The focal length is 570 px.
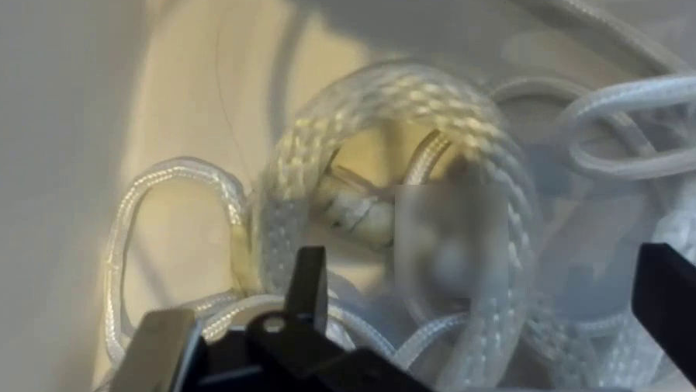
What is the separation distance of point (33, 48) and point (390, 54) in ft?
0.359

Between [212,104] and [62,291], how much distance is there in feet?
0.317

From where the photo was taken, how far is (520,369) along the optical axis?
21.3 centimetres

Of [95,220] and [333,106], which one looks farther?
[95,220]

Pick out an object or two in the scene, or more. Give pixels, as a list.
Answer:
- thick braided rope (420, 93)

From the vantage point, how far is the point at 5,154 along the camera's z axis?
0.182 metres

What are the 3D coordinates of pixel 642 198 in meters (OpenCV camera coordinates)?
(0.101, 0.001, 0.190)

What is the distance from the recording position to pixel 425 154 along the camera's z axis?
7.59 inches

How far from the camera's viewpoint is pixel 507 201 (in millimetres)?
183

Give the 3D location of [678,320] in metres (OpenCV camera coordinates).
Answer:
(0.079, 0.030, 0.131)

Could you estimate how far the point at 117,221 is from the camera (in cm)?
22.6

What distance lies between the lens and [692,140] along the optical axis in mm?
180

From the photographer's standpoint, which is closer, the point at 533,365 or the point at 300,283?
the point at 300,283

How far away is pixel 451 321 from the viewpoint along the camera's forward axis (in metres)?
0.205

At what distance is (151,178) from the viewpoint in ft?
0.714

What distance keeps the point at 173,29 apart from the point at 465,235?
124mm

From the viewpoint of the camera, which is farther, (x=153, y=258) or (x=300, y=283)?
(x=153, y=258)

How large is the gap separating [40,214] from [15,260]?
1.7 cm
